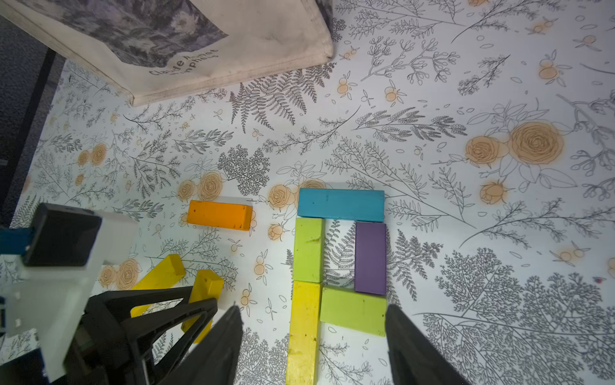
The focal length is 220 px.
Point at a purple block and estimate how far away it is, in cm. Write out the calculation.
Location: (370, 241)
Edge pixels: (355, 258), (385, 258)
Span in pixels = 385 - 355 = 30 px
True span ≈ 2.8 cm
Distance from the camera = focal length · true span / span in pixels = 220 · 2.8 / 30 = 20.5 cm
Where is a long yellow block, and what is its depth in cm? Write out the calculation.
Location: (306, 290)
Edge pixels: (289, 332), (318, 335)
Span in pixels = √((318 - 289)² + (335 - 332)²) = 29 px
True span ≈ 2.9 cm
Distance from the camera = focal length · true span / span in pixels = 220 · 2.9 / 29 = 22.0 cm
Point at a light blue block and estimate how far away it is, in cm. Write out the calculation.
Location: (355, 205)
Edge pixels: (298, 203), (384, 206)
Span in pixels = √((384 - 298)² + (206 - 203)²) = 86 px
True span ≈ 8.8 cm
Distance from the camera = focal length · true span / span in pixels = 220 · 8.8 / 86 = 22.5 cm
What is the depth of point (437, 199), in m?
0.209
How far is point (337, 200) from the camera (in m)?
0.223
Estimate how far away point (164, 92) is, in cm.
35.4
